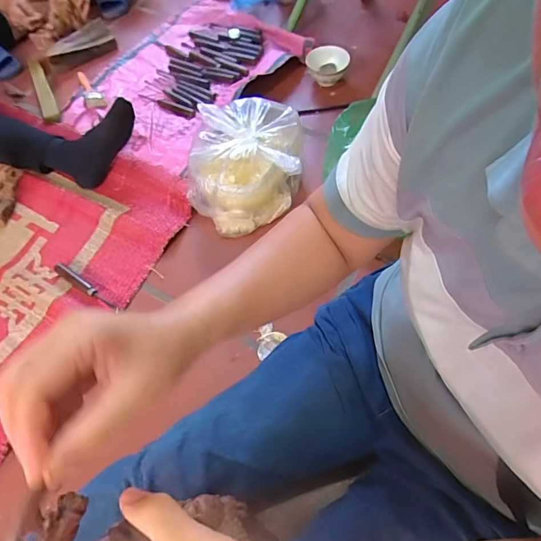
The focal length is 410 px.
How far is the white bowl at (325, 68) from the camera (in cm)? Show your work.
Edges: (304, 61), (350, 61)
Real size ≈ 11.2 cm
Size in pixels = 350 − 304 = 46 px
Distance = focal length × real size / size in pixels = 410 × 11.2 / 46 = 99.8 cm
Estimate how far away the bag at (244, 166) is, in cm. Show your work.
Edges: (244, 98), (244, 235)
Real size ≈ 28.1 cm
Size in pixels = 235 − 98 = 137 px
Distance = focal length × real size / size in pixels = 410 × 28.1 / 137 = 84.1 cm
